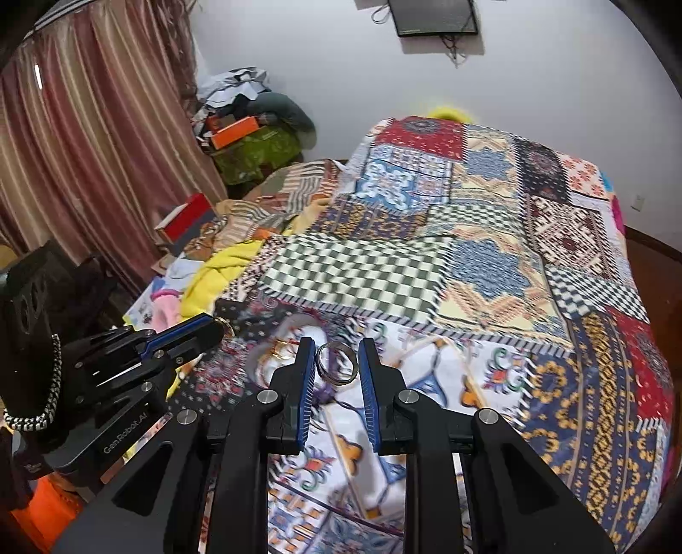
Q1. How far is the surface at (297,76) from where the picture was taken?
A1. 125.7 centimeters

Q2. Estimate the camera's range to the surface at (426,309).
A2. 27.1 centimeters

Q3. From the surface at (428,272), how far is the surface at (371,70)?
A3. 136.6 centimeters

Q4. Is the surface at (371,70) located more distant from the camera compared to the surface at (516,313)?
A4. yes

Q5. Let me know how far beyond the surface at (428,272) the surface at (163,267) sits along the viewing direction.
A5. 80.8 centimeters

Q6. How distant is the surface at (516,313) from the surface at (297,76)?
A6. 170.6 centimeters

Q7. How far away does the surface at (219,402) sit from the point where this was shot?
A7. 26.8 centimeters

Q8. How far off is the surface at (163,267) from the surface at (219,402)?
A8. 111.8 centimeters

